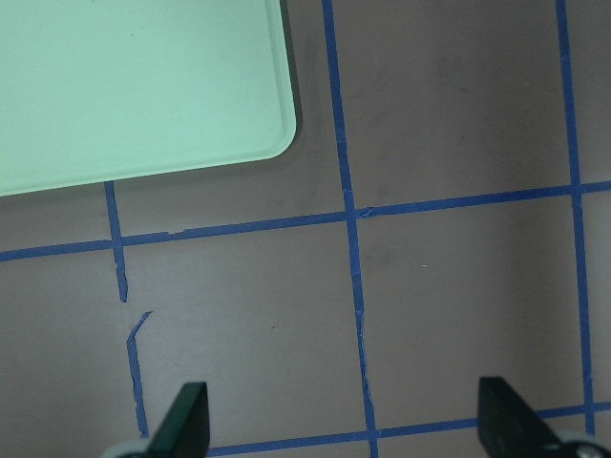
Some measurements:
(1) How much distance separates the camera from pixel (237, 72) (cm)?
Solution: 43.9
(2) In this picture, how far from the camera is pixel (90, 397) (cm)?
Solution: 47.1
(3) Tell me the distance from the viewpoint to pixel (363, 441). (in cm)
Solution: 48.0
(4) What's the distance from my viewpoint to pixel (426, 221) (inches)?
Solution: 18.1
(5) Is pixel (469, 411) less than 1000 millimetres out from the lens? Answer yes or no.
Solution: yes
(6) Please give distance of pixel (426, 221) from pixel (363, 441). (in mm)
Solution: 247
